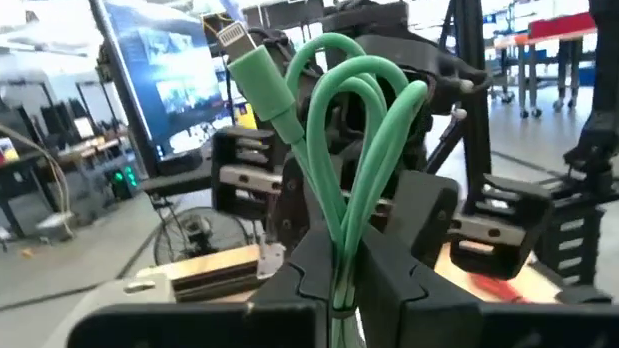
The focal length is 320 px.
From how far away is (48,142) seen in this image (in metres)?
3.633

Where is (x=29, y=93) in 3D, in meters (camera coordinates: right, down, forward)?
(-3.432, -0.987, 3.936)

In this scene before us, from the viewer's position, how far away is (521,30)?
405.7 cm

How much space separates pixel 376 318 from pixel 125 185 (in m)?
4.824

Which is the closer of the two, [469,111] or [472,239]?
[472,239]

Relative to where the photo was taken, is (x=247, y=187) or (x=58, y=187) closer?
(x=247, y=187)

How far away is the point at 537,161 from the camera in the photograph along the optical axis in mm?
2815

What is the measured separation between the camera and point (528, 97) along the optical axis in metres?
4.306

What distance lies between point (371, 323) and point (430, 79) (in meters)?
0.128

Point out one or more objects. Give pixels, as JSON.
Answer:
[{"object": "green cable", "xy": [339, 228]}]

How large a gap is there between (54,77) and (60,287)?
3064mm

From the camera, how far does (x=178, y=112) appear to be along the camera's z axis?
1.072m

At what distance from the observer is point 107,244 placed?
3.041m

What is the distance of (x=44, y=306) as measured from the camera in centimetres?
224.5

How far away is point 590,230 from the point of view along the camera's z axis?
24.87 inches

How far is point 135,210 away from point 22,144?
1268 mm

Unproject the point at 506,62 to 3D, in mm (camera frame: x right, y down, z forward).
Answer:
(2773, -1569, 4530)

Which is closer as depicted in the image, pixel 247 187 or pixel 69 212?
pixel 247 187
